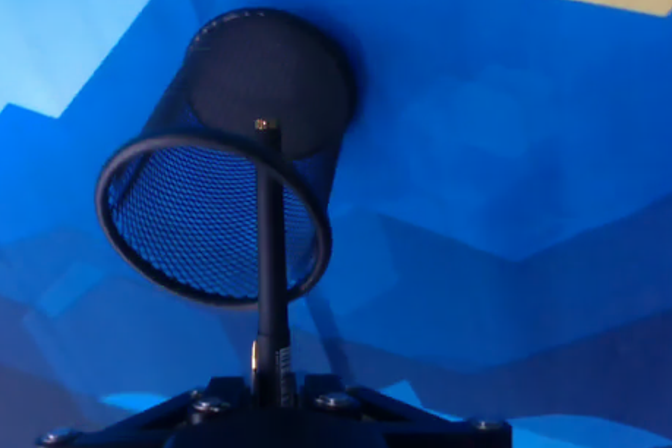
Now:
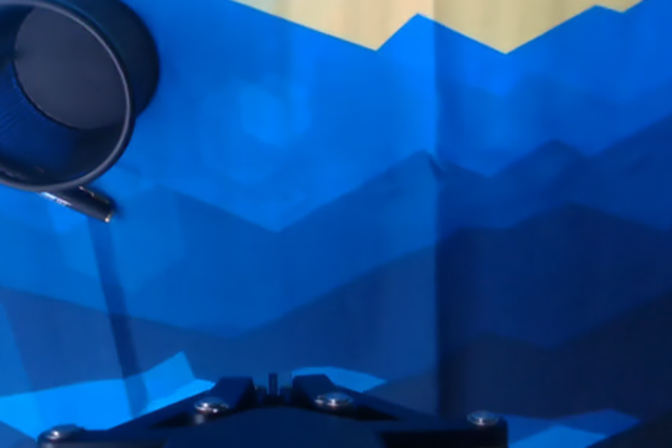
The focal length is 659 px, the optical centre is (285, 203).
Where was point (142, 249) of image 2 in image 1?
[352, 273]
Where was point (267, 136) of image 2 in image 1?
[499, 147]
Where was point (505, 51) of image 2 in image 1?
out of view
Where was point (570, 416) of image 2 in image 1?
out of view
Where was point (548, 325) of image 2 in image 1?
out of view
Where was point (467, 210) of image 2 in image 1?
out of view
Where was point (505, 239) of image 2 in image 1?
out of view
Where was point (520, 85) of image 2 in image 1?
out of view
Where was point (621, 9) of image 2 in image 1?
out of view
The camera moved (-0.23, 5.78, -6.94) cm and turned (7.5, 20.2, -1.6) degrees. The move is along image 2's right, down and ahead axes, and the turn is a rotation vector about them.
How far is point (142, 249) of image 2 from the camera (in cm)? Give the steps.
Match in image 1: (352, 273)
Lens distortion: small
With the camera's turn undone = (352, 273) rotated by (-7.5, -20.2, 1.6) degrees = (111, 365)
Parallax in y = 365 − 249 = 116 px
Pixels from centre = 365 − 203 = 162 px
Depth = (focal length × move down − pixels from centre × move ahead) / parallax = (659 × 5.78 − 162 × (-6.94)) / 116 = (3809.02 − (-1124.28)) / 116 = 4933.3 / 116 = 42.5 cm
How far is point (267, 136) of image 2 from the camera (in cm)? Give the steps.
Match in image 1: (499, 147)
Lens distortion: small
With the camera's turn undone = (499, 147) rotated by (-7.5, -20.2, 1.6) degrees = (259, 237)
Parallax in y = 237 − 136 = 101 px
Pixels from centre = 237 − 203 = 34 px
Depth = (focal length × move down − pixels from centre × move ahead) / parallax = (659 × 5.78 − 34 × (-6.94)) / 101 = (3809.02 − (-235.96)) / 101 = 4044.98 / 101 = 40.0 cm
